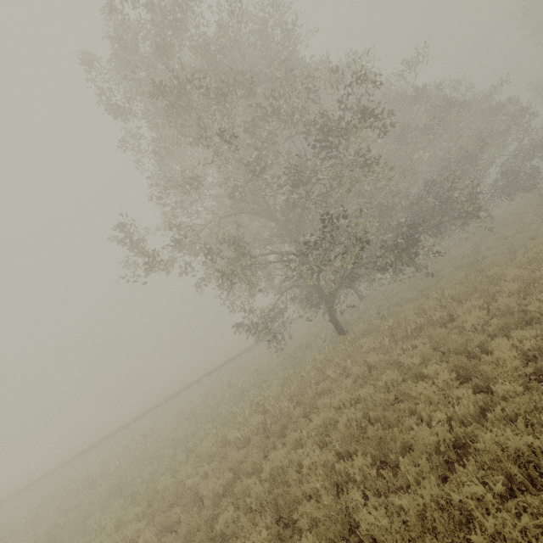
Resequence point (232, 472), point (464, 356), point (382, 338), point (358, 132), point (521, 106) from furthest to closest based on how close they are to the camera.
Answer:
point (521, 106)
point (382, 338)
point (358, 132)
point (232, 472)
point (464, 356)

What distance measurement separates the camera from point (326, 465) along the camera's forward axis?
6184 mm

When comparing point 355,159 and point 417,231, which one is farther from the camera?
point 417,231

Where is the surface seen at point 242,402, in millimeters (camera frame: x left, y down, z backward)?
(1354, 6065, -12562)

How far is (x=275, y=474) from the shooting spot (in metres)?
6.41

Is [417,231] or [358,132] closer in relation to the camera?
[358,132]

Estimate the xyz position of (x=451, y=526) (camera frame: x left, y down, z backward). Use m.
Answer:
(-2.19, 3.10, -3.30)

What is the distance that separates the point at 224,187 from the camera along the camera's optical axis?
37.2ft

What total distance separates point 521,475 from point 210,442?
990 cm

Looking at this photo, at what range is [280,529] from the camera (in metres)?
4.93

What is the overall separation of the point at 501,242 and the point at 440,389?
13.0m

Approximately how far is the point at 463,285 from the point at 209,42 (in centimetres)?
1349

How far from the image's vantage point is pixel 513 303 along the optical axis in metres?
7.81

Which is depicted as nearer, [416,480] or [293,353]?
[416,480]

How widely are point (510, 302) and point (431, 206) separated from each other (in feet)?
33.3

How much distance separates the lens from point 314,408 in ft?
28.2

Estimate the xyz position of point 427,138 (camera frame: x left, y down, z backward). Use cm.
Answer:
(-979, -835, -1708)

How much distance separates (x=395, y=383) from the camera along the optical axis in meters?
7.34

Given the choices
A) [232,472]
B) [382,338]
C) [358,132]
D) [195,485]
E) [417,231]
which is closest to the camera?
[232,472]

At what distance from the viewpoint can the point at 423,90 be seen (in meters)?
16.5

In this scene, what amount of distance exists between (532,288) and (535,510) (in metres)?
7.23
